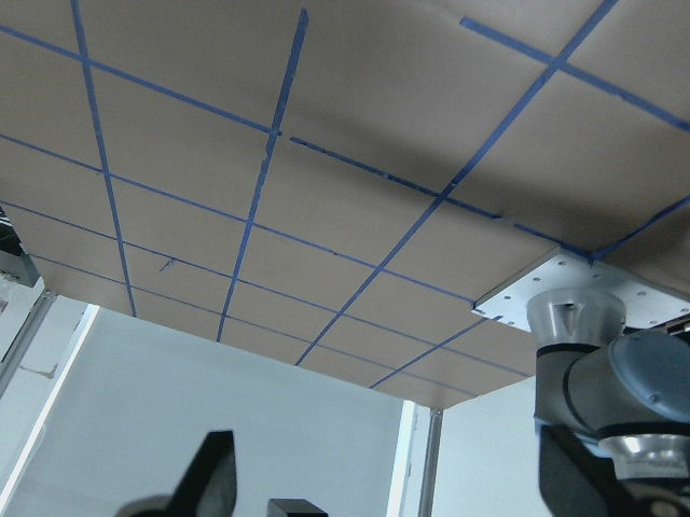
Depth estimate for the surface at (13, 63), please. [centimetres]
64.0 centimetres.
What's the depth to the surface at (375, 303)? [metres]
1.016 metres.
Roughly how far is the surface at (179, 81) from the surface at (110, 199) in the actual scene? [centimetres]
37.0 centimetres.
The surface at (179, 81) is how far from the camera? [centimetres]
60.7 centimetres.
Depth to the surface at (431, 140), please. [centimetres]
60.0 centimetres.
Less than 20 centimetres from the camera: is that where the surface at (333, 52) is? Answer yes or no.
No.
